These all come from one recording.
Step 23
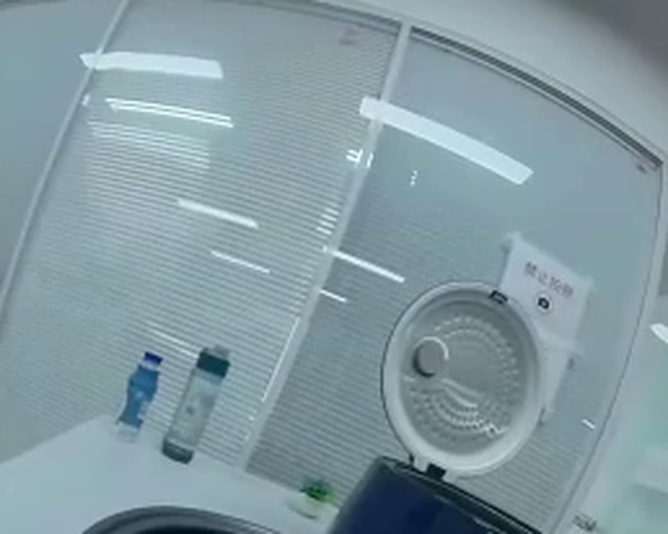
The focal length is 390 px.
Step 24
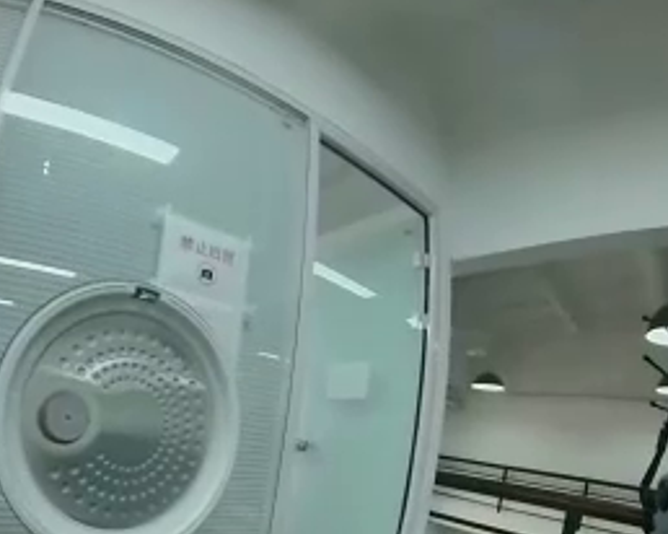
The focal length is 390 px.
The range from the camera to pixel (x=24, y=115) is 0.92m.
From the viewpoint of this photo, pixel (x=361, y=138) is 2.05m away.
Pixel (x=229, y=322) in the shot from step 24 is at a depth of 1.22m.
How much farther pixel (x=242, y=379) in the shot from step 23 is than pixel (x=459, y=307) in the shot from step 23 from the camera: 0.59m.
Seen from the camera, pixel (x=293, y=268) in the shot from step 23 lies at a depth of 1.30m.
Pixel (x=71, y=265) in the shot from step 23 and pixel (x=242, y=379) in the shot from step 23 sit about 0.75m from each other.
